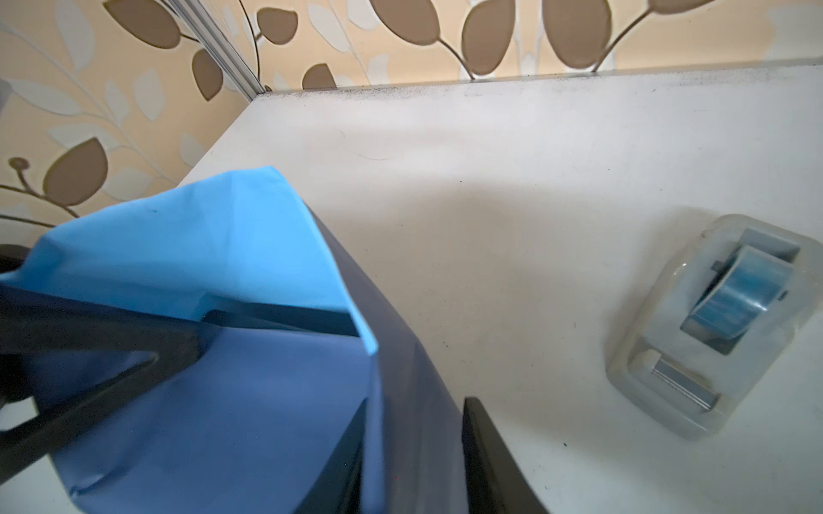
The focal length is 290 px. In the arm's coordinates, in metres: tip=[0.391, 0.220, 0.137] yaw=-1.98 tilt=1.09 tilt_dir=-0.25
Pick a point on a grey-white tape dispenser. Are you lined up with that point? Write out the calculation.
Grey-white tape dispenser: pixel (713, 329)
Where the gripper would land if lowered vertically: (473, 441)
Error right in the picture ~ 0.140 m
Error up in the picture ~ 0.045 m
Picture right, in the arm's axes = (cos(yaw), sin(yaw)) = (cos(-1.98), sin(-1.98)) = (-0.398, -0.917)
Picture up, in the arm's axes = (-sin(yaw), cos(yaw)) = (0.917, -0.398)
Move = error right * picture right + error up * picture up = 0.140 * (-0.398, -0.917) + 0.045 * (0.917, -0.398) = (-0.014, -0.146) m
New position = tip + move = (0.391, 0.220) + (-0.014, -0.146) = (0.377, 0.074) m
Distance to move = sqrt((-0.014)**2 + (-0.146)**2) = 0.147 m
Lined up (within 0.02 m)? 0.147 >= 0.02, so no
